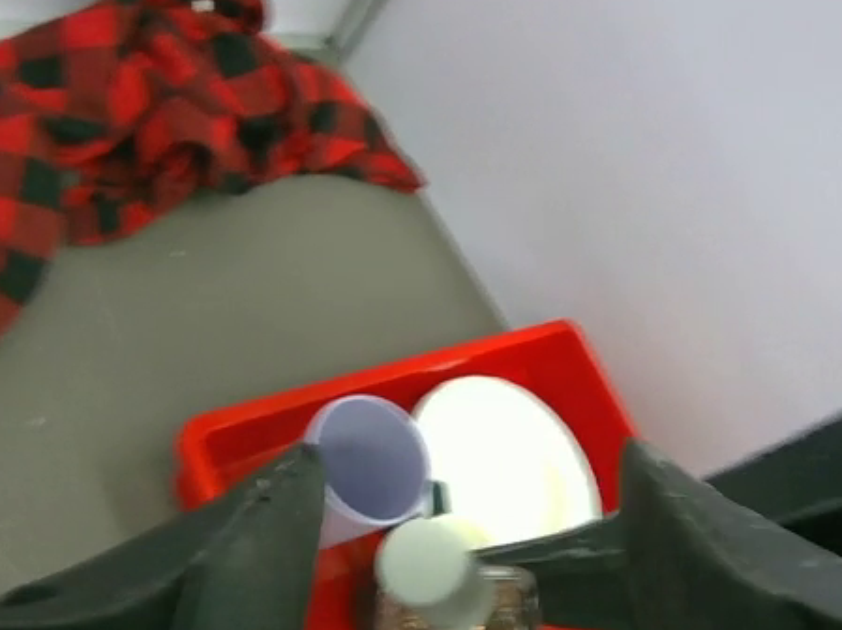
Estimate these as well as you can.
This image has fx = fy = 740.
Q: From the camera's angle, does the white cap at pixel (426, 567) head right if it's pushed at the plaid sleeve at pixel (147, 98)?
A: No
Q: Zoomed in at the bottom of this image and scrolling up, which of the white cap at pixel (426, 567) or the plaid sleeve at pixel (147, 98) comes into view first?
A: The white cap
Q: If paper is unrolled rightward across the image from beyond both, which of the plaid sleeve at pixel (147, 98) or the white cap at pixel (426, 567) vanishes under it first?
A: The plaid sleeve
Q: Compared with the plaid sleeve at pixel (147, 98), does the white cap at pixel (426, 567) need the focus ring turned more toward infinity?
A: No
